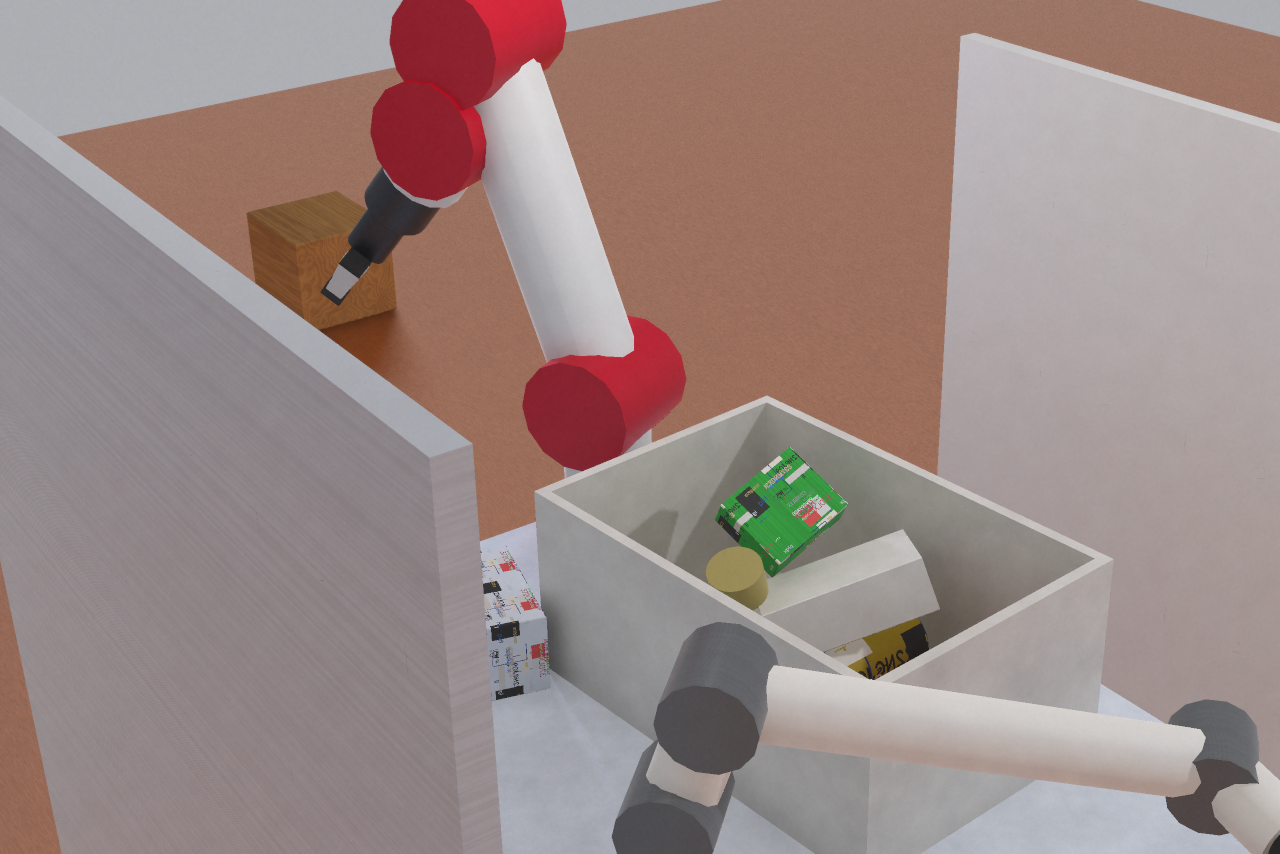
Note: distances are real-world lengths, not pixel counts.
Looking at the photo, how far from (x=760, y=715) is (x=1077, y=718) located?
0.240 metres

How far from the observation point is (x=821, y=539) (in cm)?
167.2

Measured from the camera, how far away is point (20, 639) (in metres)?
1.559

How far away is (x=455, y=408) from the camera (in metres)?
4.042

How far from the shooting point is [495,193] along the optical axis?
5.375 ft

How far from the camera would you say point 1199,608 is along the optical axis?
74.12 inches

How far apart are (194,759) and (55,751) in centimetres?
42.6

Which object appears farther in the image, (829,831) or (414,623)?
(829,831)

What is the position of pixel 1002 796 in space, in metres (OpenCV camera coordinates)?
(0.275, 0.281, 1.434)

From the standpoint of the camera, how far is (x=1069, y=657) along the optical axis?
4.686ft

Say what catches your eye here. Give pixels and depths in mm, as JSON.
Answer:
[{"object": "cylinder", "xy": [739, 576], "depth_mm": 1486}]

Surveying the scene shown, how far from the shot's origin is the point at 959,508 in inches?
59.88

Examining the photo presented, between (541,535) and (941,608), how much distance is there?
0.339 m

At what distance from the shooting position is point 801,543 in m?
1.536

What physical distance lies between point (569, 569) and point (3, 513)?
0.447 meters

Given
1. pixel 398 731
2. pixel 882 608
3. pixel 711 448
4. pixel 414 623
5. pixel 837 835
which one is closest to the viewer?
pixel 414 623

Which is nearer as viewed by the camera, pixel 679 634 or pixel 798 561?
pixel 679 634

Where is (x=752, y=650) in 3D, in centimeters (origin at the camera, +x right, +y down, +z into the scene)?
(6.6, 13.0, 109.9)
